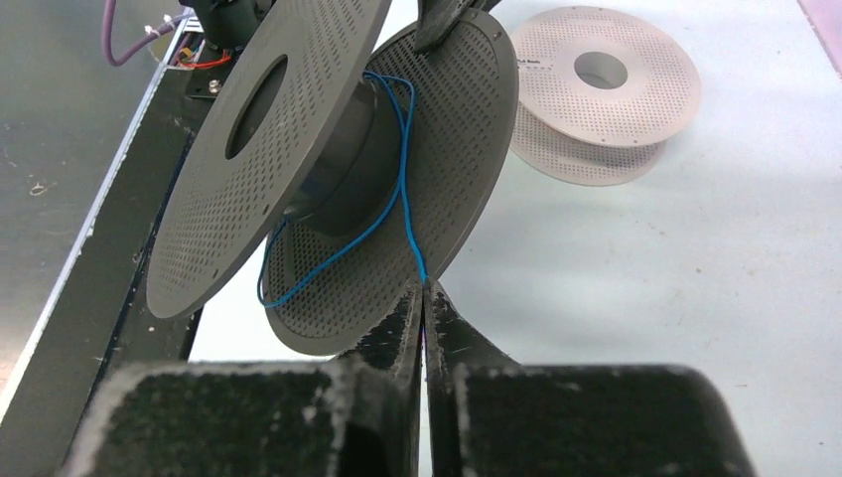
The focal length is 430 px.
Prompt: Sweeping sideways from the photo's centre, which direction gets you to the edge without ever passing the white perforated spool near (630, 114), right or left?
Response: left

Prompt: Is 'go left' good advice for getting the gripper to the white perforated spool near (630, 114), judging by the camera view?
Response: no

